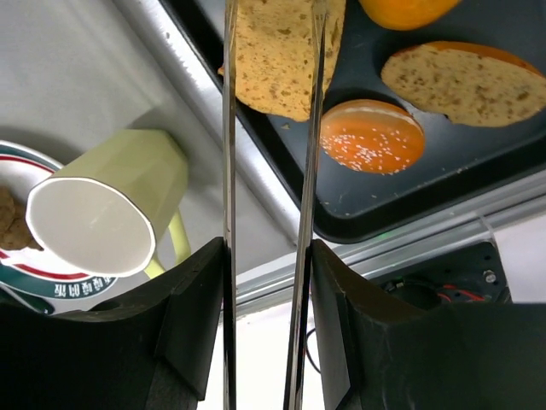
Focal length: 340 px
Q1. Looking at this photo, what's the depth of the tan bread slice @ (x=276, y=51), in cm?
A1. 22 cm.

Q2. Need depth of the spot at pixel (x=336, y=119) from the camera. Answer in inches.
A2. 10 in.

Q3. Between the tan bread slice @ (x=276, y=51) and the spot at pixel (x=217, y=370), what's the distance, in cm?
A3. 44 cm.

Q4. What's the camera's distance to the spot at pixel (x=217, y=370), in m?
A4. 0.48 m.

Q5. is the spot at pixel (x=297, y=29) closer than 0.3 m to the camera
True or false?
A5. True.

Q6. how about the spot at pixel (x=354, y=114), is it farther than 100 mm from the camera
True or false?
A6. True.

